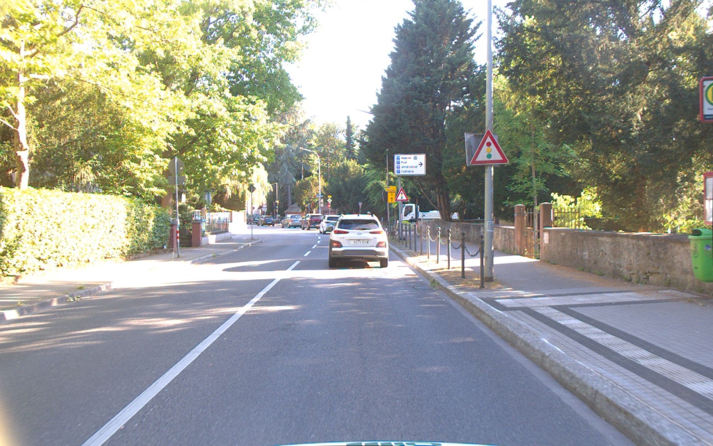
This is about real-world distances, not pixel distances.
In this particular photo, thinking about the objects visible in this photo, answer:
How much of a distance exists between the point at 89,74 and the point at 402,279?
1710cm

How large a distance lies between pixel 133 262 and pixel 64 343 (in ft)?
41.2

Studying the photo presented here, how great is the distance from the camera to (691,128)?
11373mm

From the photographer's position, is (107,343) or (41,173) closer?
(107,343)

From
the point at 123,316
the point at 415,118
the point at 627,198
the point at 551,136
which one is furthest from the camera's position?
the point at 415,118

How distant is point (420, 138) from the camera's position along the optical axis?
40719 mm

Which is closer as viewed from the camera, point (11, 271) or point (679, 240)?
point (679, 240)

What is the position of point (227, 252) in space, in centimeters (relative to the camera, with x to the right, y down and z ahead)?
(-601, 141, 2662)

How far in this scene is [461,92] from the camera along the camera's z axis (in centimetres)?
4301

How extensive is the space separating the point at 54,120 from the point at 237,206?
128 ft

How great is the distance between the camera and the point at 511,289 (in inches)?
447

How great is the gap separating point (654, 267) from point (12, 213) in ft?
43.0

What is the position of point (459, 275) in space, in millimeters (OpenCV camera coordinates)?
(2295, 1276, 14203)

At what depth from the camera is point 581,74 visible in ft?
47.7

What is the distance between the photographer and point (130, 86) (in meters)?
23.9

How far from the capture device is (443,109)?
41678 millimetres

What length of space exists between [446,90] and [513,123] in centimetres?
1533

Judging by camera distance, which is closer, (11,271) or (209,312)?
(209,312)

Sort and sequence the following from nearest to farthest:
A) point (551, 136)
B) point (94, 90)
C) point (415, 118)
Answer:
point (551, 136), point (94, 90), point (415, 118)

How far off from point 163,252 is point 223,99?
11.3 m

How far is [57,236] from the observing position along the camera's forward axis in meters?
15.1

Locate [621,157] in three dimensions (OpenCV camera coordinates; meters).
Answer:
(6.31, -1.43, 14.63)

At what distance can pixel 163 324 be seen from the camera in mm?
8506
